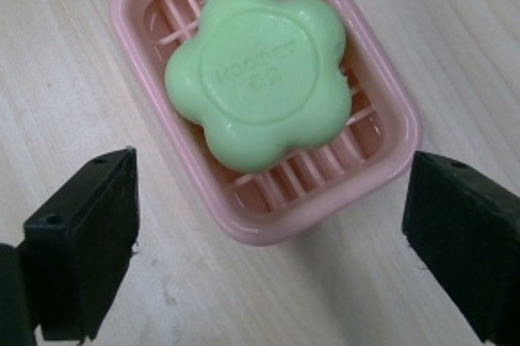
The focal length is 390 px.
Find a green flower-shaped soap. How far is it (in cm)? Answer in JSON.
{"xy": [256, 82], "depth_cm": 12.4}
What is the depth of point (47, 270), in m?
0.064
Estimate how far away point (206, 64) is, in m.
0.126
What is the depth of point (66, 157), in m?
0.182
